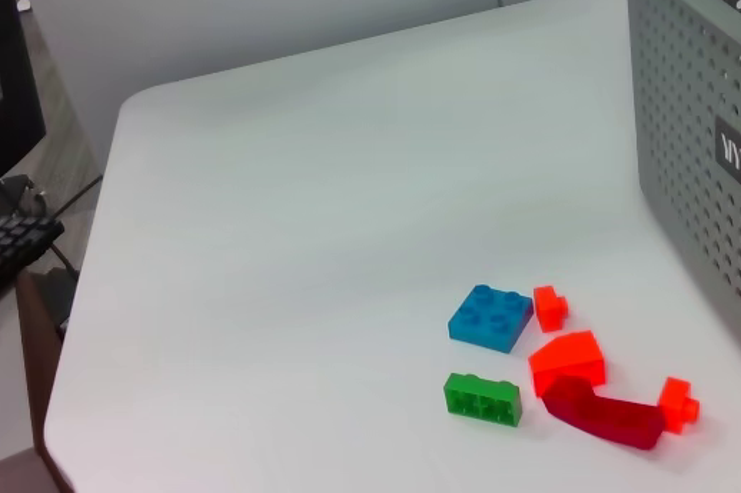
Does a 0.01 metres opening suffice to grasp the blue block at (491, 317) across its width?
No.

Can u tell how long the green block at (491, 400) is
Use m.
Approx. 0.033 metres.

